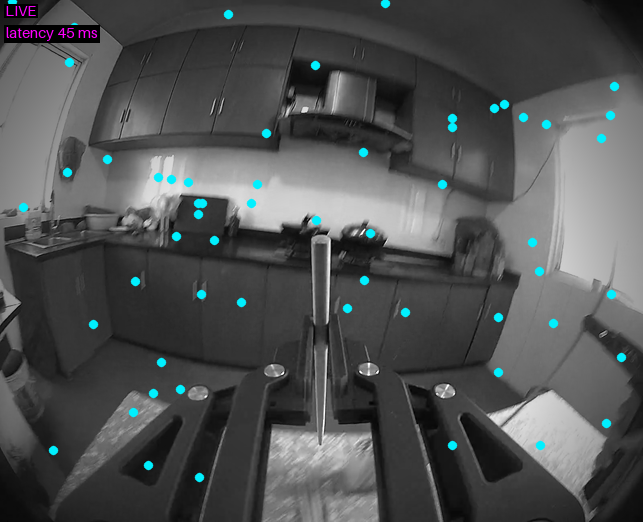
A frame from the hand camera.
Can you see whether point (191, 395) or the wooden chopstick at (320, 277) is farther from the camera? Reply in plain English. The wooden chopstick at (320, 277) is farther.
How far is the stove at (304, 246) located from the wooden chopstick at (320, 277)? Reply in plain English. It's about 1.46m.
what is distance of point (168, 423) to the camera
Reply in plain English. I'd say 0.05m.
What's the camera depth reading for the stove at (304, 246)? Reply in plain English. Estimated at 1.55m.
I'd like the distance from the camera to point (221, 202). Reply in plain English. Its depth is about 1.70m.
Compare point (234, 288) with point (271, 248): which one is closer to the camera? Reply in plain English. Point (234, 288) is the nearer one.
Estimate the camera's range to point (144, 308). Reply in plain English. Estimated at 1.26m.
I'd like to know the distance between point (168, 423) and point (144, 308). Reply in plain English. 1.64m or so.
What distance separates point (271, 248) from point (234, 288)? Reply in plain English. approx 0.38m
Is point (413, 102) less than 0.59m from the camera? no
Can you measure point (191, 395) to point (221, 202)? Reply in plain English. Around 1.85m.
